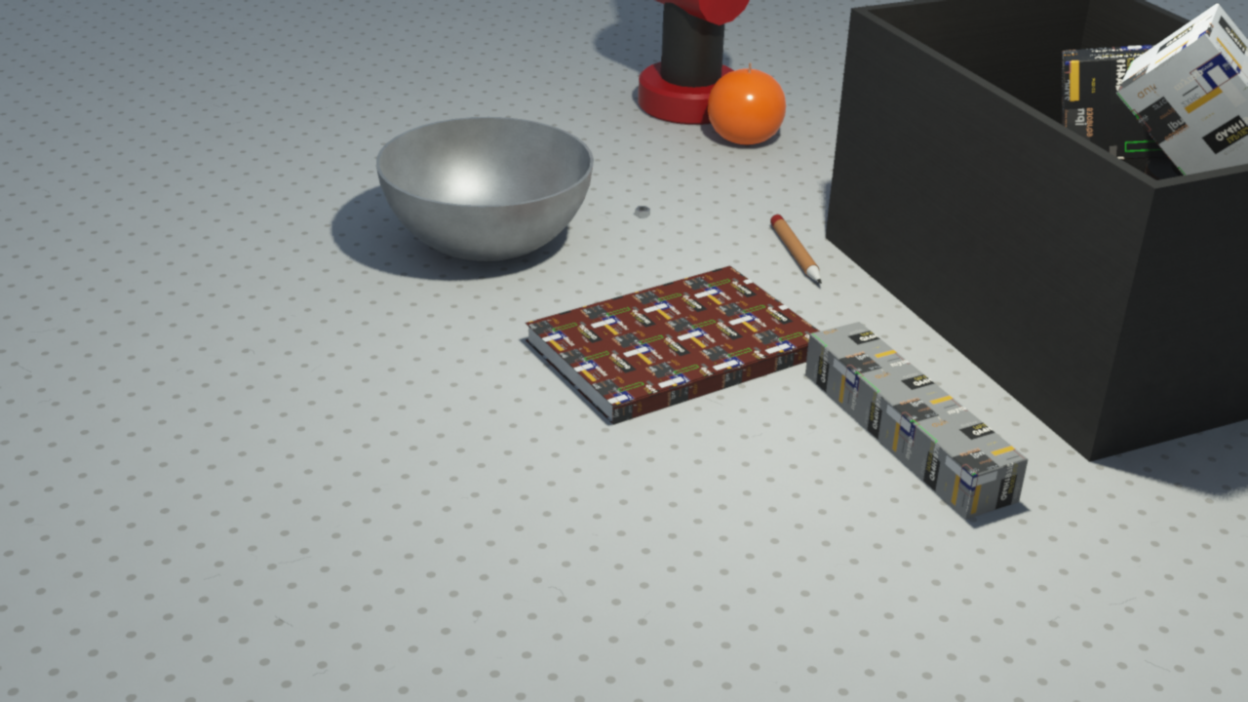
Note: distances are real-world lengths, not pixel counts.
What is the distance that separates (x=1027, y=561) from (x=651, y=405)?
297mm

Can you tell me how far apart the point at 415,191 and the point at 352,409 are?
0.32 metres

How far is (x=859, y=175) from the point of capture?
1.28 meters

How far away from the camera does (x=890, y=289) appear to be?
127.2 cm

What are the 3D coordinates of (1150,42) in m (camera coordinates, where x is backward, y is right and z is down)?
(-1.276, 0.460, -0.270)

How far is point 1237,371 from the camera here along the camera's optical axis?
42.72 inches

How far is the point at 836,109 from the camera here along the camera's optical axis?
1.63 metres

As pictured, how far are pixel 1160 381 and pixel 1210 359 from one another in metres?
0.04

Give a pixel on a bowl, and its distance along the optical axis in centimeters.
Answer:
(485, 177), 138.5 centimeters

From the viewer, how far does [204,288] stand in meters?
1.25

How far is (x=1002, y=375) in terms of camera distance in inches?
45.06

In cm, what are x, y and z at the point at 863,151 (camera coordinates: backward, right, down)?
(-127.0, 20.8, -17.3)

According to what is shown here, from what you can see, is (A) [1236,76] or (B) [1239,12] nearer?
(A) [1236,76]

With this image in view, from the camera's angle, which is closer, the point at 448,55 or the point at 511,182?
the point at 511,182

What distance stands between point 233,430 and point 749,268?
1.577ft

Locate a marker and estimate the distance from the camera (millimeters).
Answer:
[796,248], 1316 millimeters

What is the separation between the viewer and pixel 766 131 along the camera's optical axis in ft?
4.94

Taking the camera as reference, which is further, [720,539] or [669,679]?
[720,539]

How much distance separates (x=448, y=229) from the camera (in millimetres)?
1235
